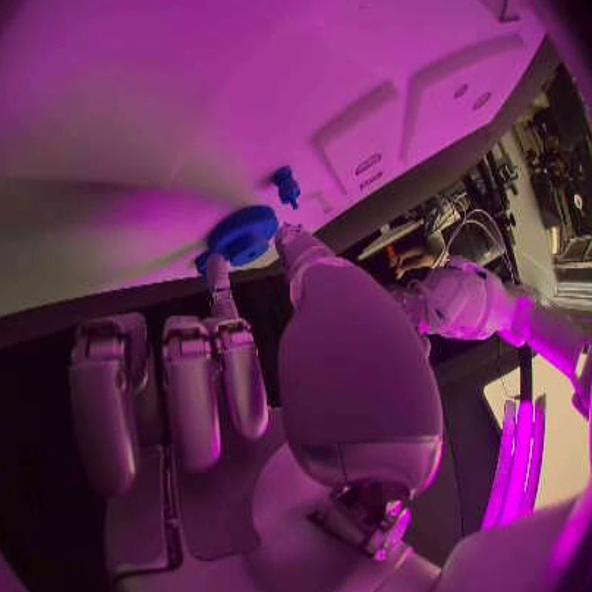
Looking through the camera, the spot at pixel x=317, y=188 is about 6.3 inches away.
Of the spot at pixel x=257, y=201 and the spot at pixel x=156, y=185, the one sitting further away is the spot at pixel x=257, y=201.
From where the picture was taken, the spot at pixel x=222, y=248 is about 5.6 inches away.
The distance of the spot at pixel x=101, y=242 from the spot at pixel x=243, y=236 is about 3.8 inches.
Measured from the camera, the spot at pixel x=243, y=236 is 5.6 inches away.
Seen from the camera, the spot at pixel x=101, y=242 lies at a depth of 2.9 inches.
